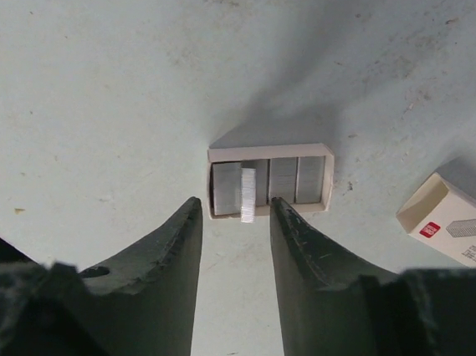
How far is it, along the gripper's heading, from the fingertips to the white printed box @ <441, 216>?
0.4 in
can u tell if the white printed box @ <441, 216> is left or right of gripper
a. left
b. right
b
